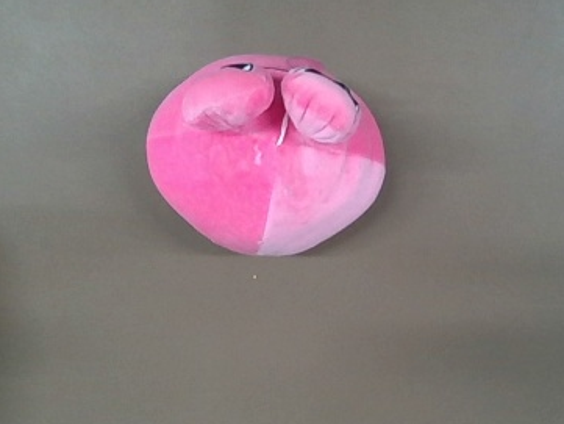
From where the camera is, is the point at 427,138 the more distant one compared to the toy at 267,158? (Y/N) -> Y
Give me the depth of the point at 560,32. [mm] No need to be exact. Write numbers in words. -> Five hundred thirty-two millimetres
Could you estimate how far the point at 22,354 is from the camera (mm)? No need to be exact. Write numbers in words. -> Five hundred eighty-eight millimetres
